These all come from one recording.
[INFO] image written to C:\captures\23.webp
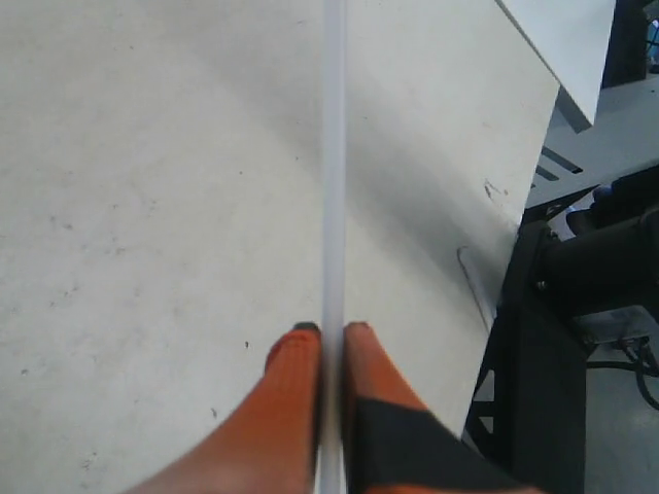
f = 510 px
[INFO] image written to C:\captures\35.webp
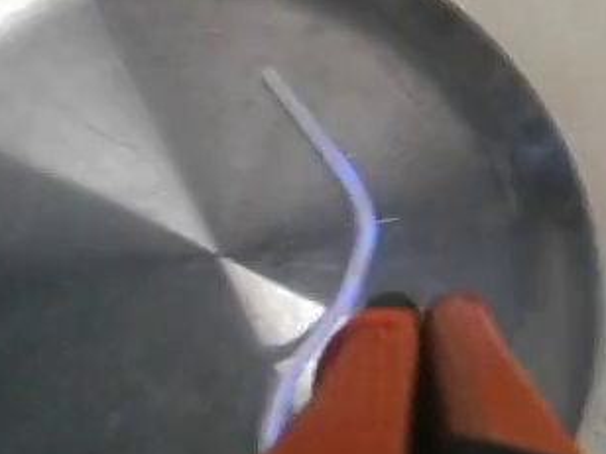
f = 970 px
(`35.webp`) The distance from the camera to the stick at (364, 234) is 0.335m.
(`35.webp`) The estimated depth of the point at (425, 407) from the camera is 0.102m.
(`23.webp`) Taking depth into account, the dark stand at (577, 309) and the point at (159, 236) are 0.343m apart.
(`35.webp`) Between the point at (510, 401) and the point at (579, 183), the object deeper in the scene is the point at (579, 183).
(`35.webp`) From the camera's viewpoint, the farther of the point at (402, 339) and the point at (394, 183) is the point at (394, 183).
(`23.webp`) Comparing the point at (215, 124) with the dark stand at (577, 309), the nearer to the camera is the point at (215, 124).
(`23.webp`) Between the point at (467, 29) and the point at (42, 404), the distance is 0.548m.
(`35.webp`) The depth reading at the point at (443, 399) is 0.094m.
